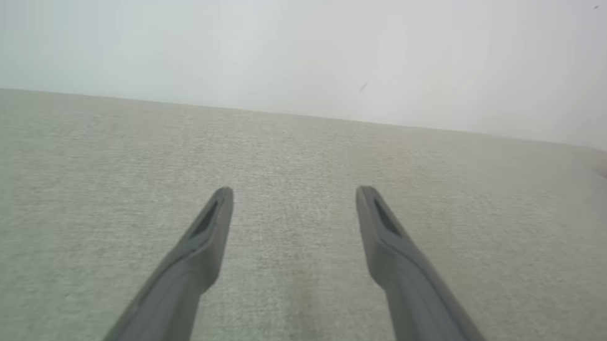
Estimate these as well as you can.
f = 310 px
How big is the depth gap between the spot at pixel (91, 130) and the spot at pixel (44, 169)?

roughly 5.1 centimetres

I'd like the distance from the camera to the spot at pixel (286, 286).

roughly 14.2 centimetres

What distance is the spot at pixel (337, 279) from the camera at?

roughly 15.1 centimetres

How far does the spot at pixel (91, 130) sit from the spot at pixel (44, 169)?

roughly 5.9 centimetres

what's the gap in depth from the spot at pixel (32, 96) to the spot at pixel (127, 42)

roughly 13.3 centimetres

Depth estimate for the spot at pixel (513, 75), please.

roughly 56.2 centimetres

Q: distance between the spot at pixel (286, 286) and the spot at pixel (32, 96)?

roughly 31.3 centimetres

